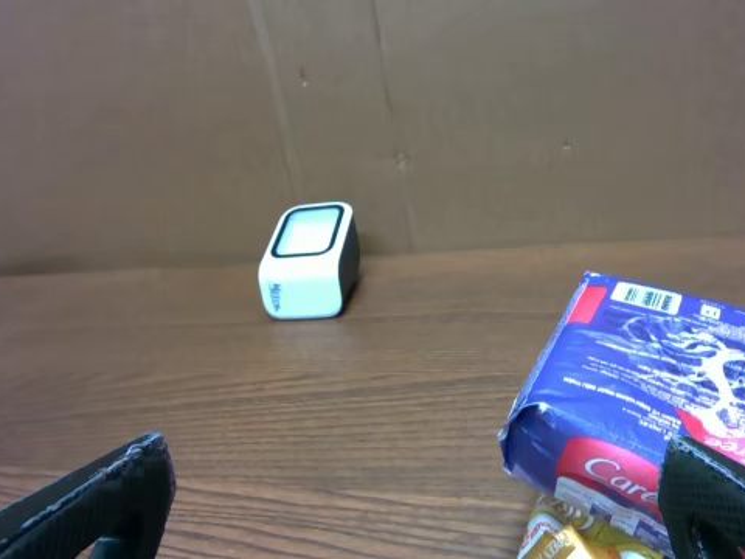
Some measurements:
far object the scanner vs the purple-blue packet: the scanner
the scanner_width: 10.9 cm
